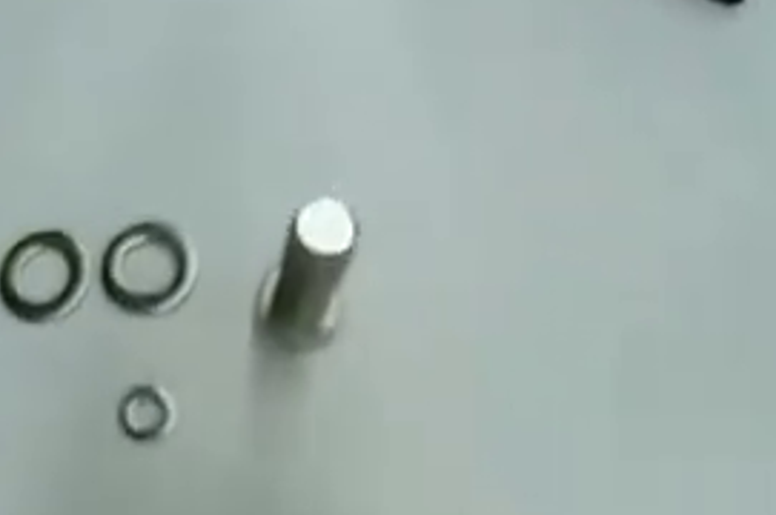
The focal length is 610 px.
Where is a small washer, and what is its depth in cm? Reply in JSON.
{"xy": [150, 236], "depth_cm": 21.9}
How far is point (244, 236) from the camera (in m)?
0.225
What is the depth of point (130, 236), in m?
0.218
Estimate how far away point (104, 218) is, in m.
0.220
